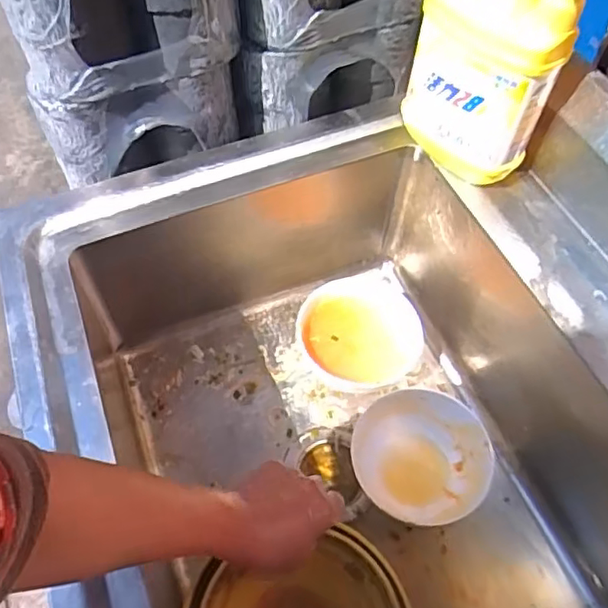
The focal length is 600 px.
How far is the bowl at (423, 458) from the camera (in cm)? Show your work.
Edge pixels: (350, 457), (495, 457)
Physical size ≈ 16.8 cm
Size in the image = 495 - 350 = 145 px
Distance from the camera = focal length * physical size / size in the image = 600 * 16.8 / 145 = 69.5 cm
